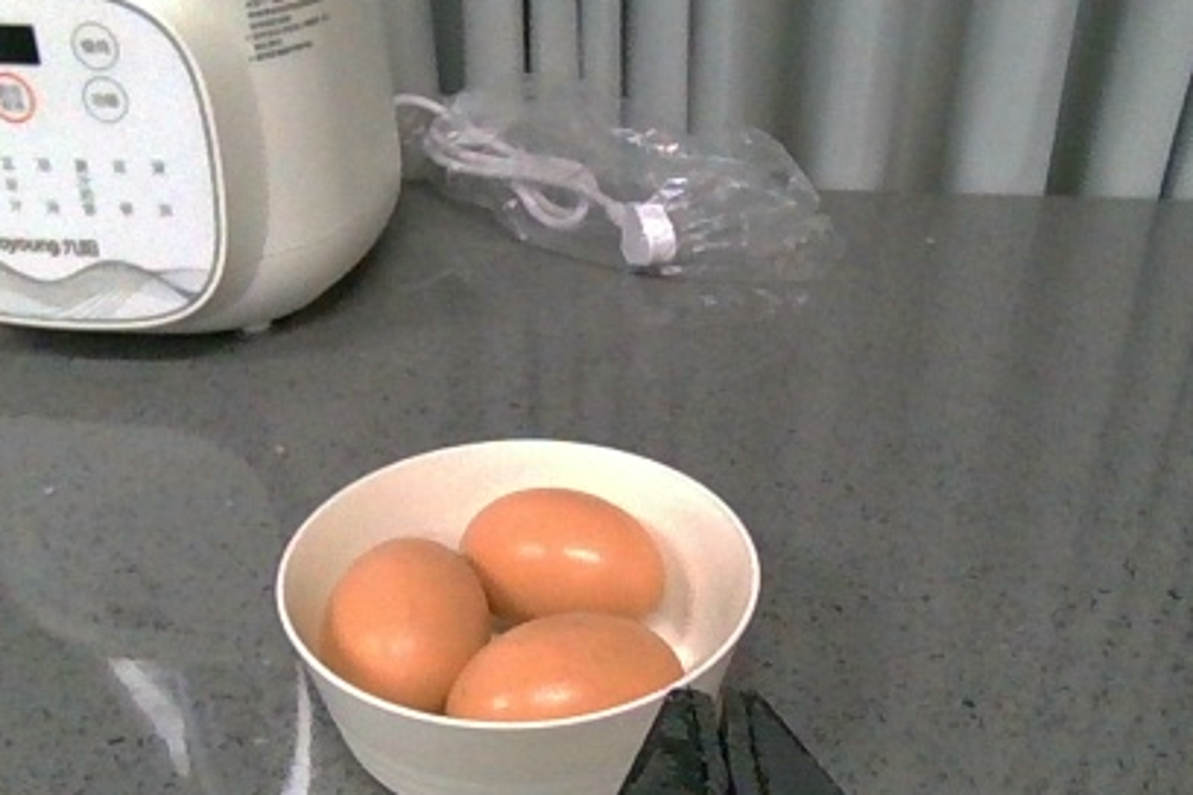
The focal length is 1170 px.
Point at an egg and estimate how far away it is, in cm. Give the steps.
Location: (565, 664)
Edges: (455, 681), (670, 650)
Span in the image = √((670 - 455)² + (681 - 650)²) = 217 px
Physical span ≈ 5.0 cm
Distance from the camera = focal length · physical span / span in the image = 1170 · 5.0 / 217 = 27.0 cm
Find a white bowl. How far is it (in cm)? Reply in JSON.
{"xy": [475, 770], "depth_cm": 25.3}
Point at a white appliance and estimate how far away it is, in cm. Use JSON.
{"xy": [109, 45], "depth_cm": 41.2}
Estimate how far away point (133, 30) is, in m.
0.409
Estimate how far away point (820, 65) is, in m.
0.696
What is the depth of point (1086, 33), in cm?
67.6
